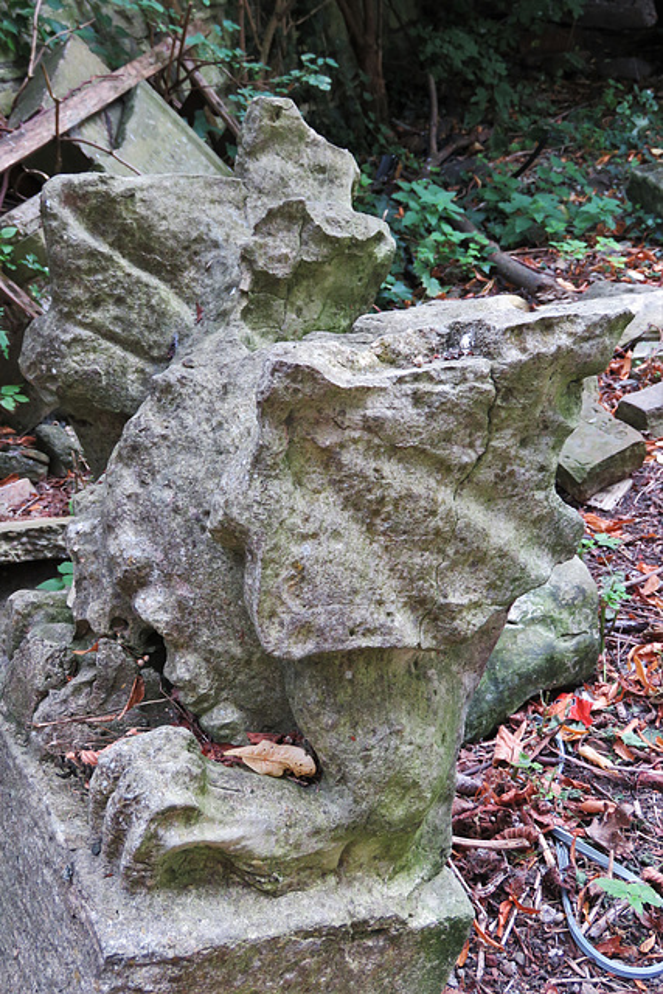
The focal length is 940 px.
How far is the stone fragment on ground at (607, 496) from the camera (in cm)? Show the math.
Edges: (587, 504), (632, 479)
Actual span ≈ 21.5 cm
Apparent span = √((632 − 587)² + (504 − 479)²) = 51 px
Depth = focal length × actual span ÷ apparent span = 940 × 21.5 ÷ 51 = 396.3 cm
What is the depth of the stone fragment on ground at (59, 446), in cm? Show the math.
Edges: (42, 423), (65, 476)
Actual span ≈ 28.1 cm
Apparent span = √((65 − 42)² + (476 − 423)²) = 58 px
Depth = focal length × actual span ÷ apparent span = 940 × 28.1 ÷ 58 = 455.4 cm
